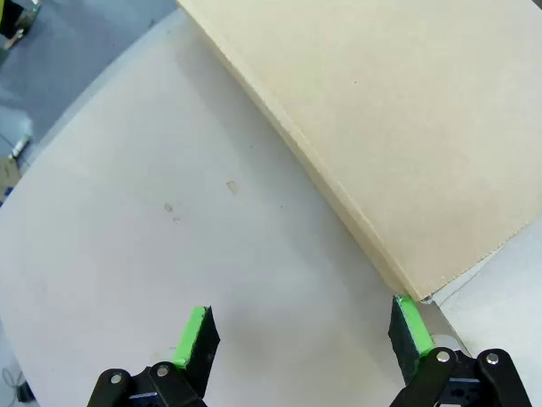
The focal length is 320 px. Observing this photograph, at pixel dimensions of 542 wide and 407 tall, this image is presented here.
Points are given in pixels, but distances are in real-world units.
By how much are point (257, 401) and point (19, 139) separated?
201.9 cm

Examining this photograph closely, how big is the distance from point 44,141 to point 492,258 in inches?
75.89

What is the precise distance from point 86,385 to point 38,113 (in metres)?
1.829

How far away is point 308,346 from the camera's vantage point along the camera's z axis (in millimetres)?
228

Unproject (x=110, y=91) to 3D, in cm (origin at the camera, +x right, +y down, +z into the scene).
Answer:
(-17.3, -12.1, 30.6)

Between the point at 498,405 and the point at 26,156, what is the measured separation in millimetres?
2053

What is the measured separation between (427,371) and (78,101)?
72.81 inches

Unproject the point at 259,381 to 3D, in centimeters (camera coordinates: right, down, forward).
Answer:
(-0.9, 14.1, 23.1)

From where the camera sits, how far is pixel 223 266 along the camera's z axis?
251mm

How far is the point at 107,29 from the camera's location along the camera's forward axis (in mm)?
1481

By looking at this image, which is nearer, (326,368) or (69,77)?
(326,368)

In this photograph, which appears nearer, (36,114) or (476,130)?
(476,130)

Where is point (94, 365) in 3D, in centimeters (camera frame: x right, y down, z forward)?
(-17.9, 16.2, 26.5)

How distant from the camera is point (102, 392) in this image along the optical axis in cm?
8.1

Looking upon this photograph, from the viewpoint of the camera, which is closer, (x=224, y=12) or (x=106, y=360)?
(x=224, y=12)

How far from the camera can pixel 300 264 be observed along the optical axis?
0.784ft

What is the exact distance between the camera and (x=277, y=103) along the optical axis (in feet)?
0.482

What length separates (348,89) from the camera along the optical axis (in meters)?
0.134

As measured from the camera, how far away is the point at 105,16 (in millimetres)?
1481

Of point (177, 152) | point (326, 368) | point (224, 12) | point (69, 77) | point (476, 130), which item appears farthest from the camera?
point (69, 77)

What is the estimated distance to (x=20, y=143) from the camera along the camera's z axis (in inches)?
57.88

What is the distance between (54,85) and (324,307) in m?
1.964

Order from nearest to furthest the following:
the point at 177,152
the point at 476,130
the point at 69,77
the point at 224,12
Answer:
1. the point at 476,130
2. the point at 224,12
3. the point at 177,152
4. the point at 69,77
